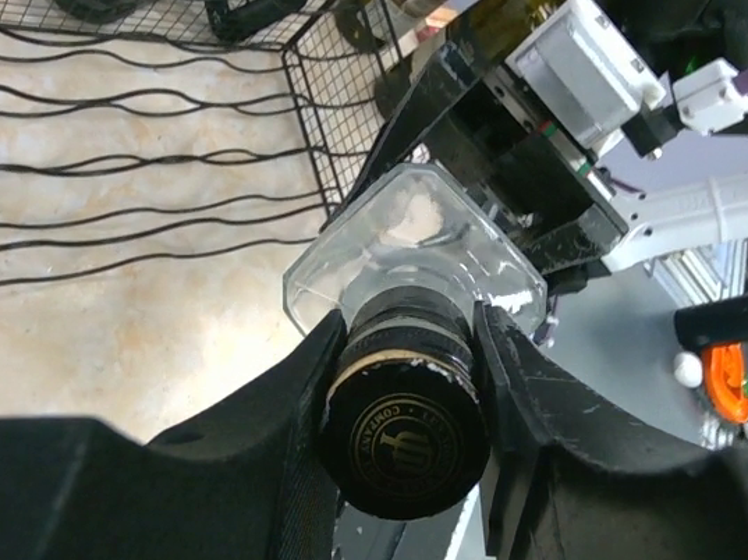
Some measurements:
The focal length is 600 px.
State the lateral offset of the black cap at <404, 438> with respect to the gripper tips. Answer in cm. 0.2cm to the left
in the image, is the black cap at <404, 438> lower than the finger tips yes
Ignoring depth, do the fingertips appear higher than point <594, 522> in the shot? yes
